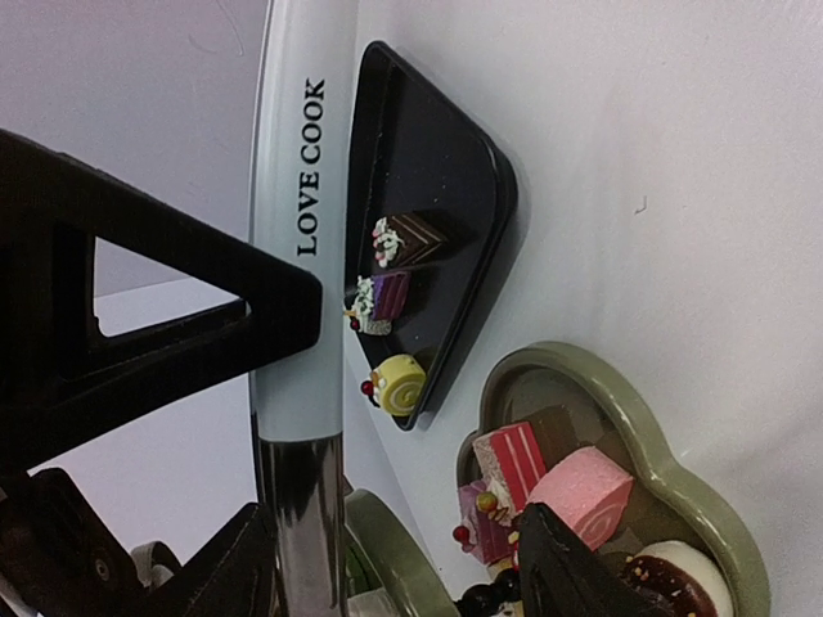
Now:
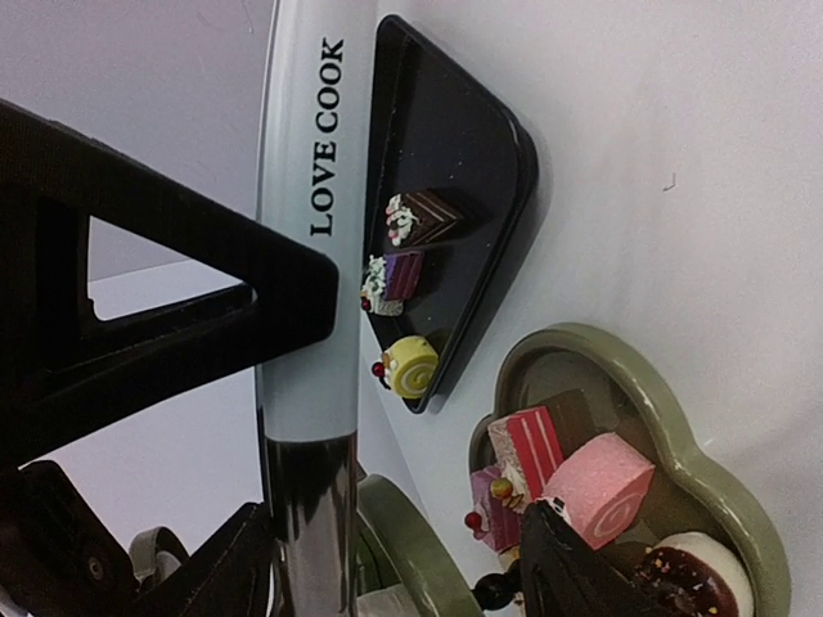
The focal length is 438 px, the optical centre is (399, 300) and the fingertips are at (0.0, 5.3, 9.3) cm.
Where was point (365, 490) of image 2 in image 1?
[352, 504]
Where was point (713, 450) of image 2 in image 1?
[689, 462]
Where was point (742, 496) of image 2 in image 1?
[719, 506]
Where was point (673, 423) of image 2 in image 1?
[649, 437]
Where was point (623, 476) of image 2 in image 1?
[601, 488]
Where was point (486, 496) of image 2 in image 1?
[473, 510]
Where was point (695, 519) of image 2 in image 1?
[673, 529]
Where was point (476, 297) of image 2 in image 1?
[460, 317]
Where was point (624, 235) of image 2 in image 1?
[599, 257]
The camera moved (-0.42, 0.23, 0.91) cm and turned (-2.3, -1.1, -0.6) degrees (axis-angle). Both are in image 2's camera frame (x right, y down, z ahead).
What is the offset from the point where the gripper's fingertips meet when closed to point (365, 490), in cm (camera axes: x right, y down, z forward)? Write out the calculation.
In image 1: (352, 504)
Lens distortion: too large to triangulate
Estimated depth ≈ 15.1 cm
Right of the camera ≈ -1.2 cm
Down from the camera ≈ 7.0 cm
Offset = (right, down, depth) - fingertips = (-1.2, 7.0, 15.1) - (0.0, 5.3, 9.3) = (-1.2, 1.7, 5.8) cm
Between the fingers? no
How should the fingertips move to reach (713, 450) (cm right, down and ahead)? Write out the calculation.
In image 1: (689, 462)
Lens distortion: too large to triangulate
Estimated depth ≈ 15.2 cm
Right of the camera ≈ 13.9 cm
Down from the camera ≈ 6.6 cm
Offset = (right, down, depth) - fingertips = (13.9, 6.6, 15.2) - (0.0, 5.3, 9.3) = (13.9, 1.3, 5.9) cm
Between the fingers? no
